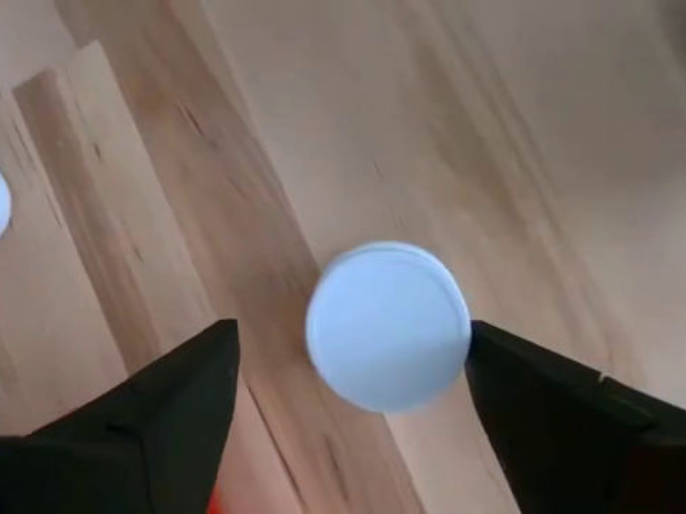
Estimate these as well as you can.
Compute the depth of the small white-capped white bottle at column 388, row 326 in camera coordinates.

0.097m.

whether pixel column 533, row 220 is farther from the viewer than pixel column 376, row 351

Yes.

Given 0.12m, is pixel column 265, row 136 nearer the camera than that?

No.

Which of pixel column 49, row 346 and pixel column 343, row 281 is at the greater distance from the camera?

Pixel column 49, row 346.

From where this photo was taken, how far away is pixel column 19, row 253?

0.185m.

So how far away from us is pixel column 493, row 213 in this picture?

0.168m.

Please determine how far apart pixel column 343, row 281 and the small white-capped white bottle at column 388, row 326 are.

0.013m.

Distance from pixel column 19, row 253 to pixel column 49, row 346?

0.041m.

